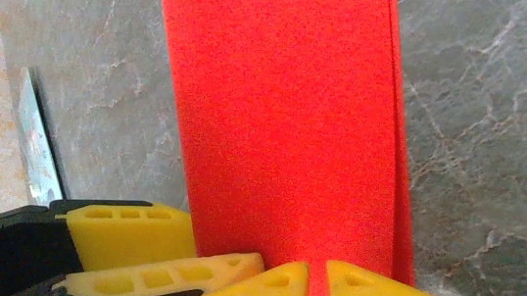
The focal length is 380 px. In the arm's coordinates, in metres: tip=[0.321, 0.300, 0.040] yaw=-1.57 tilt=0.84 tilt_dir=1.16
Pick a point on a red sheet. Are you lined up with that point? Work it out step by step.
Red sheet: at (286, 54)
Going straight down, the gripper lands at: (370, 252)
Offset right in the picture ≈ -0.033 m
Offset up in the picture ≈ 0.056 m
Picture right, in the arm's axes = (cos(yaw), sin(yaw)) = (cos(-1.57), sin(-1.57)) = (0.001, -1.000)
Picture up, in the arm's axes = (-sin(yaw), cos(yaw)) = (1.000, 0.001)
Move = offset right × picture right + offset up × picture up = -0.033 × (0.001, -1.000) + 0.056 × (1.000, 0.001) = (0.056, 0.033) m
New position = tip + move = (0.321, 0.300) + (0.056, 0.033) = (0.377, 0.333) m
Length of the move = √(0.056² + 0.033²) = 0.065 m
Lined up (within 0.02 m)? 0.065 ≥ 0.02, so no
